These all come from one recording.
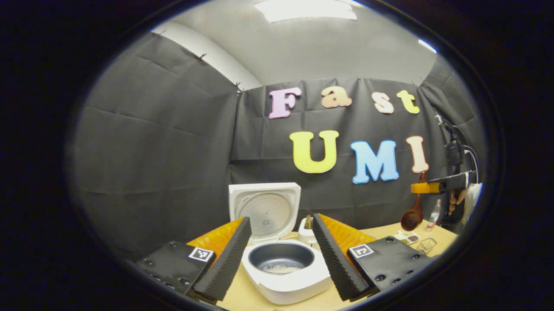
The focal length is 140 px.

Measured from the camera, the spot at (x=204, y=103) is 86.9 cm away.
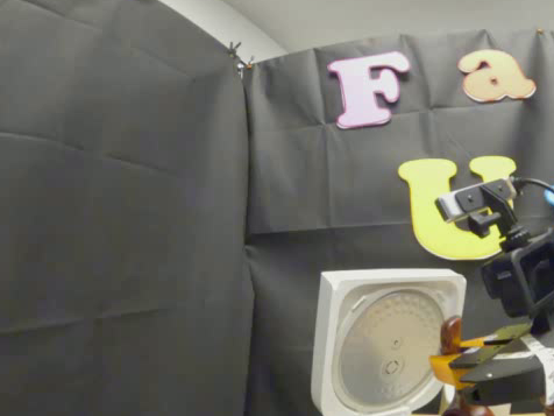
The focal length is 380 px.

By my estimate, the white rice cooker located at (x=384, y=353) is 49.7 cm from the camera.
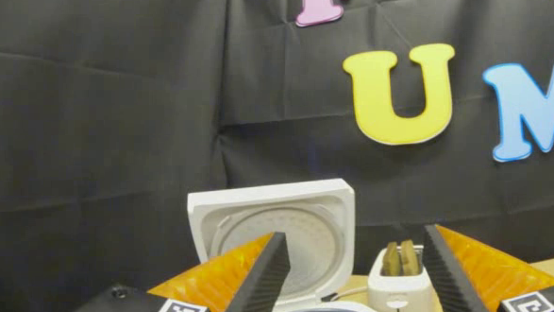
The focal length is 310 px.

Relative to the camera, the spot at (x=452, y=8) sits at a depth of 74.2 cm.
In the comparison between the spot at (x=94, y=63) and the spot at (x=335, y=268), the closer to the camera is the spot at (x=335, y=268).
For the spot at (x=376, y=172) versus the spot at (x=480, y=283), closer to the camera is the spot at (x=480, y=283).
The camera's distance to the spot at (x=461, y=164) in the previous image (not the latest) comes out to 104.9 cm.
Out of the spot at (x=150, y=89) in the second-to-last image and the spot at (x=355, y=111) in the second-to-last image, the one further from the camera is the spot at (x=355, y=111) in the second-to-last image.
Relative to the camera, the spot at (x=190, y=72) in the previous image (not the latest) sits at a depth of 123.6 cm.
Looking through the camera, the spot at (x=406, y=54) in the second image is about 125.4 cm away.
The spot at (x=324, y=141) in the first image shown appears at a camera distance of 94.5 cm.
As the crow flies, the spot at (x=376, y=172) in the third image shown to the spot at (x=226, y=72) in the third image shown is 76.5 cm.
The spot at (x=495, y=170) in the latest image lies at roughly 69.8 cm from the camera.
